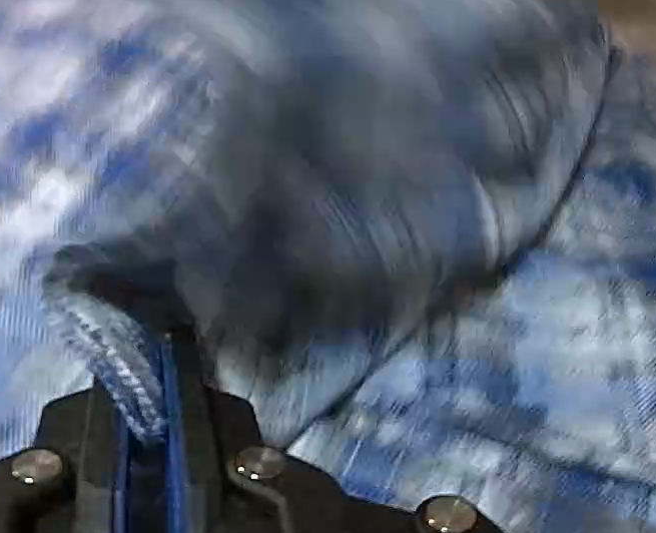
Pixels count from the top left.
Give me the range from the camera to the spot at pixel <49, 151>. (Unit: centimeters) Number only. 18.7
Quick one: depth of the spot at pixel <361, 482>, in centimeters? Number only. 12.9
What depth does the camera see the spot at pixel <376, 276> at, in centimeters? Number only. 14.1
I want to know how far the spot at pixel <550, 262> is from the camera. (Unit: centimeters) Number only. 17.9
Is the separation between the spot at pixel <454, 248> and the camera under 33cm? Yes
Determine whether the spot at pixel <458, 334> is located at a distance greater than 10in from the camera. No
